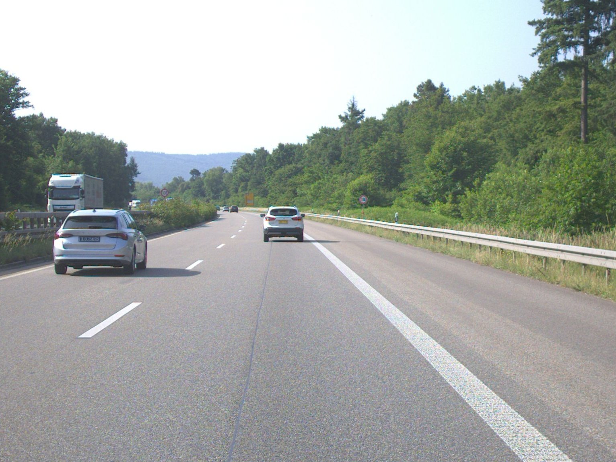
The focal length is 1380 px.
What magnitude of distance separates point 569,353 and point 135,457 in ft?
24.3

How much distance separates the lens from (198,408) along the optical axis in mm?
10572

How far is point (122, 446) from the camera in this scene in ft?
29.2

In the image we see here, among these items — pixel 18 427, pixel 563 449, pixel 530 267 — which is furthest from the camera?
pixel 530 267

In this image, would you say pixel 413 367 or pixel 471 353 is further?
pixel 471 353

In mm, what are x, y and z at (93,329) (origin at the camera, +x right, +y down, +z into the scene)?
(-2706, 1234, 17373)

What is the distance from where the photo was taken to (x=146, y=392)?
11.5m

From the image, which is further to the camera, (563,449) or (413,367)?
(413,367)

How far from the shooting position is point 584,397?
1144 cm

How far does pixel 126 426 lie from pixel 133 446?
76 centimetres

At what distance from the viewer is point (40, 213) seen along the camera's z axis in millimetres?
43186

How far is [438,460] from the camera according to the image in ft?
27.9

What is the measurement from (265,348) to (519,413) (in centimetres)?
512

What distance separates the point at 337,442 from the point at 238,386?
2867mm

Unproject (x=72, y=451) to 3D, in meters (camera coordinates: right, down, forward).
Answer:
(-1.50, 1.40, 8.80)

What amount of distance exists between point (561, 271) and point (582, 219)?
23.1 metres

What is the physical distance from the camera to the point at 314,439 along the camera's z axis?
9235 mm

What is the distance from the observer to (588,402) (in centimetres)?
1109

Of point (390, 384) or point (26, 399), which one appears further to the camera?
point (390, 384)

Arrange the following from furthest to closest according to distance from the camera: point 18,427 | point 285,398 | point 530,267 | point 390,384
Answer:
1. point 530,267
2. point 390,384
3. point 285,398
4. point 18,427

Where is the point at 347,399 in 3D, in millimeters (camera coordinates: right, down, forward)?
(322, 1365, 11284)

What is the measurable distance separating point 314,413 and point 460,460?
1.99 meters

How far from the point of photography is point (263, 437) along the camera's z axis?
30.6 ft
